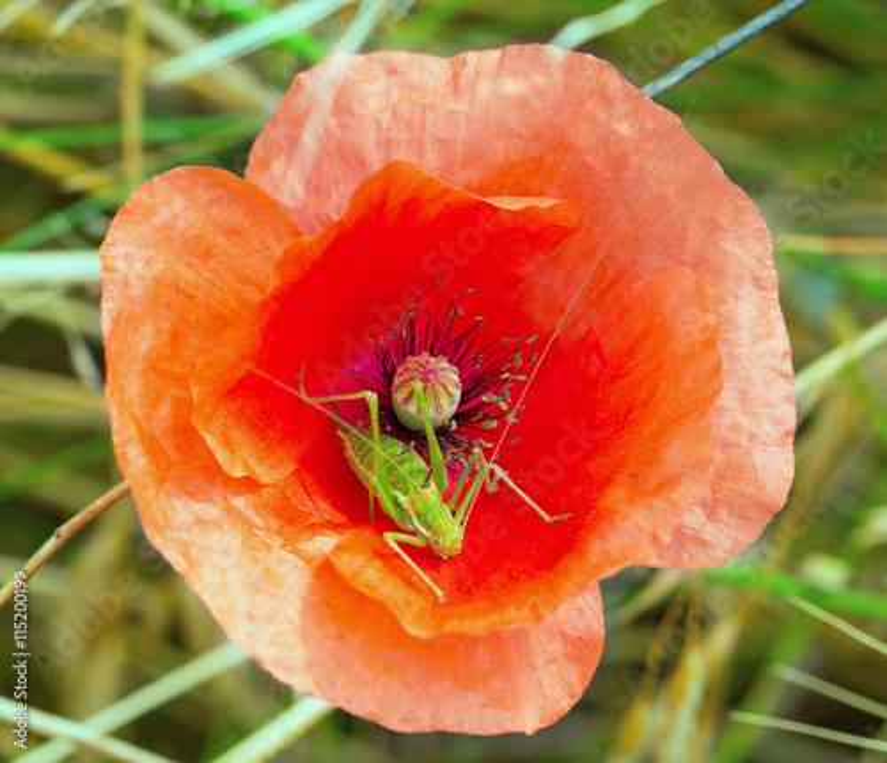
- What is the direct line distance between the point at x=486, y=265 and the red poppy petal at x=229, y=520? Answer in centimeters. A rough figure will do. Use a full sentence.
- Taking depth into account, the point at x=486, y=265 and the red poppy petal at x=229, y=520 are 4 centimeters apart.
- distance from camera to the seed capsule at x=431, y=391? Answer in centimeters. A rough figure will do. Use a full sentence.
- The seed capsule at x=431, y=391 lies at roughly 16 centimeters from the camera.
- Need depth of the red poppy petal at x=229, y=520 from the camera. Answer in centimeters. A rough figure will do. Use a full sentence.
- In this image, the depth of the red poppy petal at x=229, y=520 is roughly 14 centimeters.
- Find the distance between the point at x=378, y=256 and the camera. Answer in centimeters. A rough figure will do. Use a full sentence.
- From where the picture was taken, the point at x=378, y=256 is about 15 centimeters away.
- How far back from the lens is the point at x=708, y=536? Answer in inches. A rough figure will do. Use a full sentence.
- The point at x=708, y=536 sits 6 inches from the camera.
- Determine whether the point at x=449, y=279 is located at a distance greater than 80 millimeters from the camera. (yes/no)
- Yes
